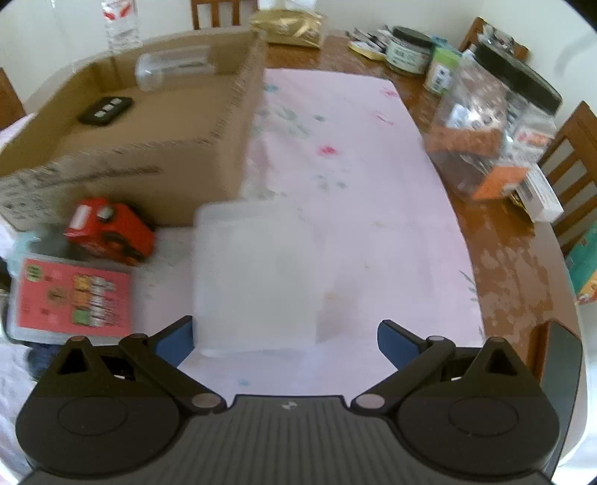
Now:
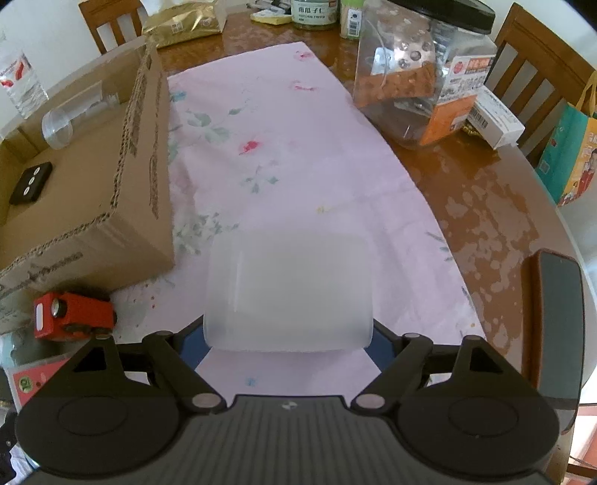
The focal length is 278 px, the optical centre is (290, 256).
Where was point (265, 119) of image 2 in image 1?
[345, 134]
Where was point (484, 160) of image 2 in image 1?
[521, 231]
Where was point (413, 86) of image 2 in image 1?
[479, 145]
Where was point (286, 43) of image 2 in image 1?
[376, 78]
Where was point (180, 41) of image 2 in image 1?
[281, 42]
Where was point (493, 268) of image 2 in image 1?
[509, 321]
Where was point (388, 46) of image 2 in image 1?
[467, 106]
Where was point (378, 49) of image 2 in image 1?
[457, 106]
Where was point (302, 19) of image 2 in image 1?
[395, 61]
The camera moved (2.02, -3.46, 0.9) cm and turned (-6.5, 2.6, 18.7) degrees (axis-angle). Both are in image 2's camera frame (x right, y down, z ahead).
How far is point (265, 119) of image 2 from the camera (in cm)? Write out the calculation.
Match in image 1: (345, 134)
Lens distortion: too large to triangulate
Depth: about 23.3 cm
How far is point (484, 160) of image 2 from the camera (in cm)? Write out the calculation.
Match in image 1: (521, 231)
Lens distortion: too large to triangulate
Depth: about 21.3 cm
